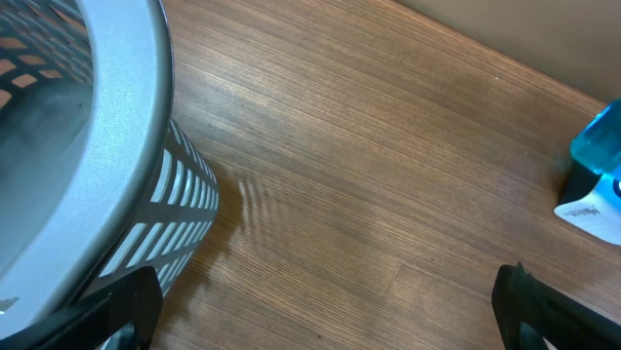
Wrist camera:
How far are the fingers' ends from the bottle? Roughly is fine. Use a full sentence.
Measured from the fingertips, the bottle is 35 centimeters away.
